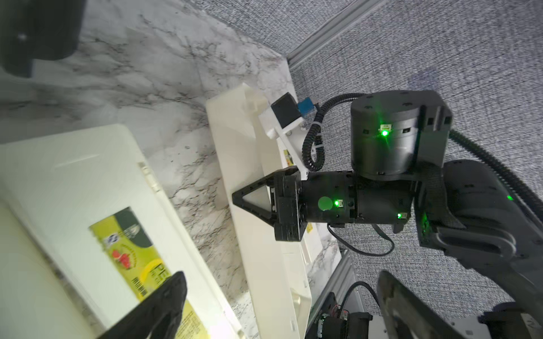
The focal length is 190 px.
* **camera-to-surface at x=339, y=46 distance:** 61.0 centimetres.
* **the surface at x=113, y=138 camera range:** 17.1 centimetres.
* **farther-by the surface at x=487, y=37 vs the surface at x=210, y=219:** 11.3 centimetres.
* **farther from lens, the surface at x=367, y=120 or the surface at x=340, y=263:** The surface at x=340, y=263.
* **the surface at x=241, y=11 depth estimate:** 46.2 centimetres.
